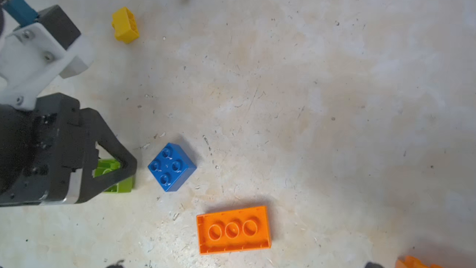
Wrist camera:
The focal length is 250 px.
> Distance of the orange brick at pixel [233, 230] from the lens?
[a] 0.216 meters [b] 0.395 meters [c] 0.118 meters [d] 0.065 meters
a
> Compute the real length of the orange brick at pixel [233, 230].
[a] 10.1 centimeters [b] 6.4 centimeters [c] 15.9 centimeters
b
